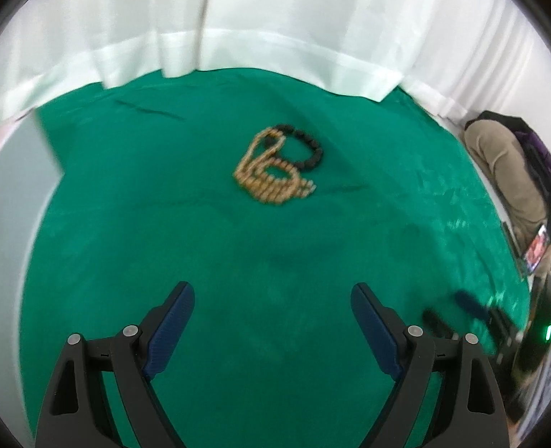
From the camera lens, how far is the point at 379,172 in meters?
0.265

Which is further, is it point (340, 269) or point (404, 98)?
point (404, 98)

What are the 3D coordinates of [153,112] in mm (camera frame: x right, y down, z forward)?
(-167, -155, 246)

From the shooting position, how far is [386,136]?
333 mm

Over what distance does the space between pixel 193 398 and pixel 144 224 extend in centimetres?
14.3

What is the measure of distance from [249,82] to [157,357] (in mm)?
392

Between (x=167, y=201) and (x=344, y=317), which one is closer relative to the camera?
(x=344, y=317)

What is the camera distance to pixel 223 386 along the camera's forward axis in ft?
0.383

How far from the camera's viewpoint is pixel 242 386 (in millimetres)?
120

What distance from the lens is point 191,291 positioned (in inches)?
4.13

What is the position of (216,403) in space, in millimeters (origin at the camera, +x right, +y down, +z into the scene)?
(-39, 119, 109)

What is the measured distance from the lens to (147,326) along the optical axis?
0.068 metres

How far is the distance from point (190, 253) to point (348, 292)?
13.1cm

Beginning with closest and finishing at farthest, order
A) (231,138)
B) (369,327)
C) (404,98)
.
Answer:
(369,327), (231,138), (404,98)

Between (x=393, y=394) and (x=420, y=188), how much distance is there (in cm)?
31.3

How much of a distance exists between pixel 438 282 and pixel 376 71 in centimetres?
42.8

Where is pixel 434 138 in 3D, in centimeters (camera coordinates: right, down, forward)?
(38.6, -20.8, 41.0)

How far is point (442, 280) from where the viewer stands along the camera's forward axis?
200 millimetres

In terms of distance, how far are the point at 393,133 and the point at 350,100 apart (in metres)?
0.109

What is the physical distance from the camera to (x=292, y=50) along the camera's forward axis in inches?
13.41

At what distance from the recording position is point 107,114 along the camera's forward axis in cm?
23.0

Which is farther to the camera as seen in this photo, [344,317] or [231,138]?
[231,138]

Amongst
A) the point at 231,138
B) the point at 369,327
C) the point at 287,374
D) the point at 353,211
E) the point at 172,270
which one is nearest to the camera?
the point at 369,327
